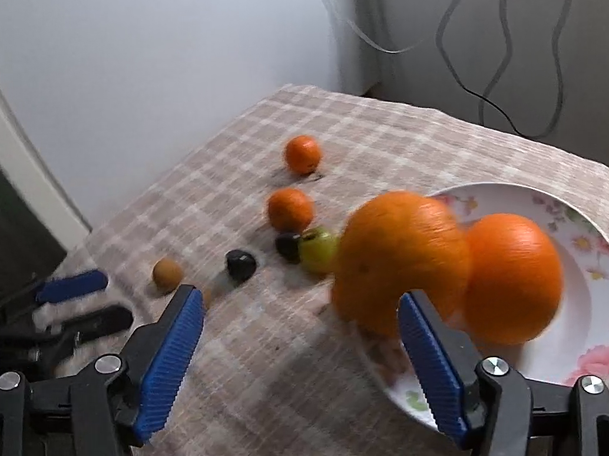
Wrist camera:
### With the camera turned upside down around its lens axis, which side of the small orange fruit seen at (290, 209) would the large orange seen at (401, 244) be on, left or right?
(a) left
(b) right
a

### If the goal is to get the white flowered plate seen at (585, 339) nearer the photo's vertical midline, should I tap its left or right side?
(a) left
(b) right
b

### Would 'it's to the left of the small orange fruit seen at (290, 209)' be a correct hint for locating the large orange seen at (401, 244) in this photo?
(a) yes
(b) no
b

